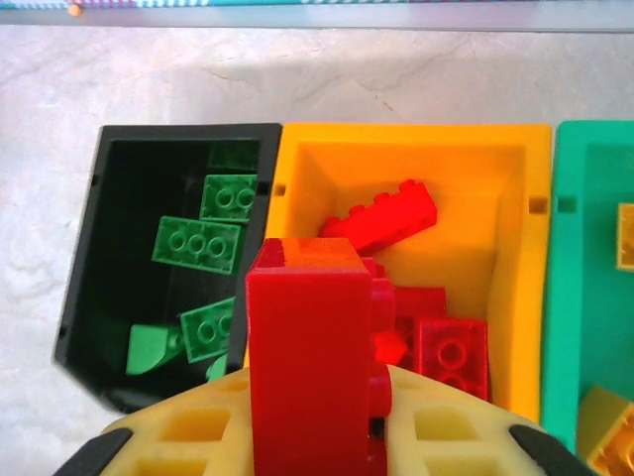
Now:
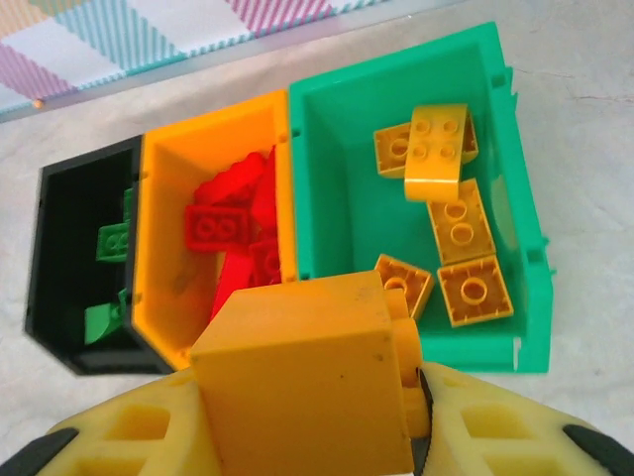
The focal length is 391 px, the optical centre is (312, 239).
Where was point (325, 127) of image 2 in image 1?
hidden
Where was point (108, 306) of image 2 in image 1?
[166, 331]
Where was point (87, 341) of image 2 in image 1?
[130, 371]
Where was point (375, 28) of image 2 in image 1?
[615, 38]
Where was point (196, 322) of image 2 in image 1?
hidden
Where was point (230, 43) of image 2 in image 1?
[370, 0]
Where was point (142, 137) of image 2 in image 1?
[281, 129]
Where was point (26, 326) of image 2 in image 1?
[57, 350]
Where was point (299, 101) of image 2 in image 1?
[581, 154]
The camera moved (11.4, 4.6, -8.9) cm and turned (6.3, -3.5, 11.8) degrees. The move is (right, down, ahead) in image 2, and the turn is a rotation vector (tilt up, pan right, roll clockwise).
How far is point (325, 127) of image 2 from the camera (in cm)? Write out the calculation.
Same point in image 1: hidden, so can't triangulate
Depth by eye ≈ 26.7 cm
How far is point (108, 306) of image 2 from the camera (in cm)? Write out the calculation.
Same point in image 1: (166, 331)
Lens distortion: small
Corrected for the turn = (166, 331) rotated by (-6.3, 3.5, -11.8) degrees = (214, 402)
Disparity in x = 214 - 108 = 106 px
Pixels from centre = 214 - 312 = -98 px
Depth = (focal length × move right - pixels from centre × move ahead) / disparity = (391 × 11.4 - (-98) × (-8.9)) / 106 = (4457.4 - 872.2) / 106 = 3585.2 / 106 = 33.8 cm
